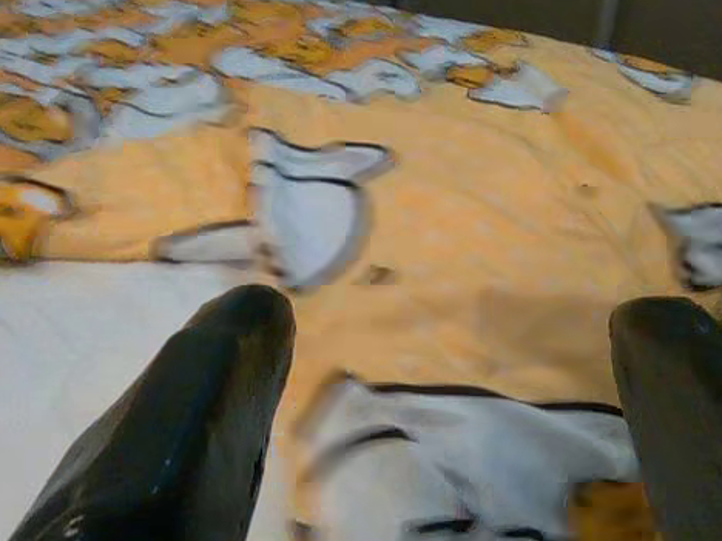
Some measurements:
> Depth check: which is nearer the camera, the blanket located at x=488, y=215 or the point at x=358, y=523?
Comparing how far the blanket located at x=488, y=215 and the point at x=358, y=523 are from the camera, the nearer is the point at x=358, y=523.
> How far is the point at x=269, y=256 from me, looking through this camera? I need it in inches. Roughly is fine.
The distance from the camera to the point at x=269, y=256 is 15 inches.
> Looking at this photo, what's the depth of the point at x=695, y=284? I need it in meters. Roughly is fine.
The range from the camera to the point at x=695, y=284 is 0.43 meters.
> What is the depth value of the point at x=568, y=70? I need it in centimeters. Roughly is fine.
The depth of the point at x=568, y=70 is 75 centimeters.
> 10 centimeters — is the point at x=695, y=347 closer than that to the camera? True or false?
True.
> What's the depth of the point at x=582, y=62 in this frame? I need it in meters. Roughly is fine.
The distance between the lens and the point at x=582, y=62 is 0.78 meters.
